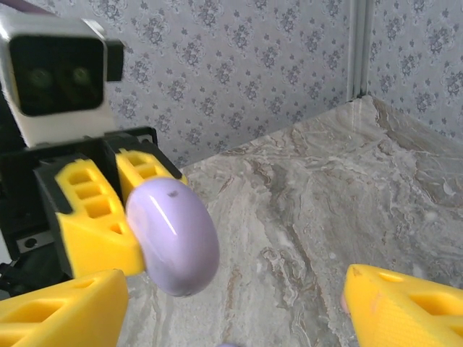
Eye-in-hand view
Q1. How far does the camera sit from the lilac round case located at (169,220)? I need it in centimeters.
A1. Somewhere near 10.1 centimeters.

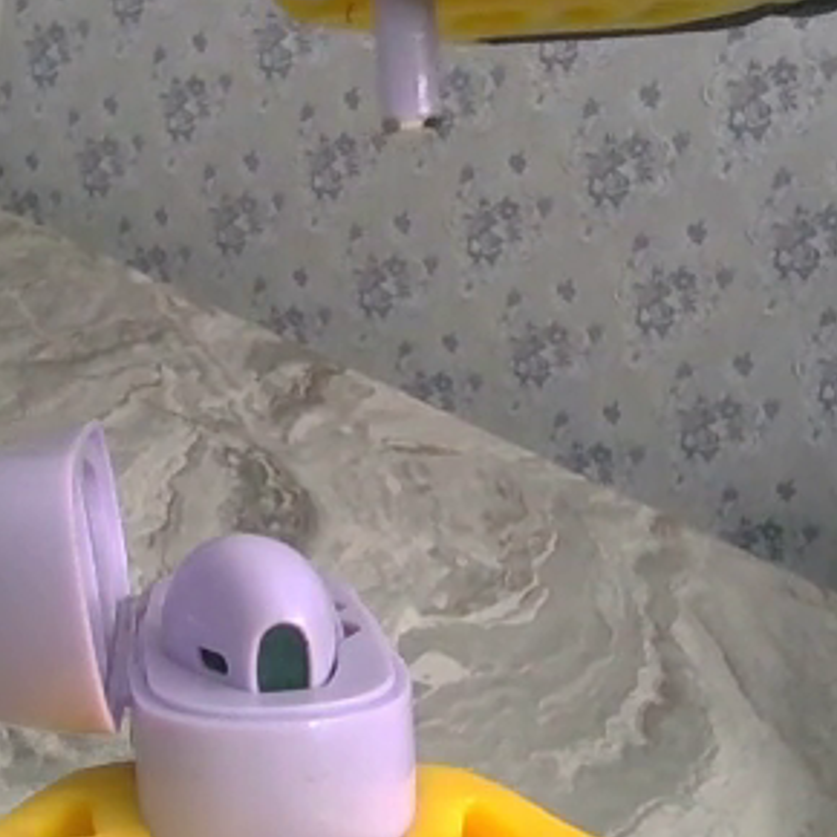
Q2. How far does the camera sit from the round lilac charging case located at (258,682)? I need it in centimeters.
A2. Somewhere near 7.6 centimeters.

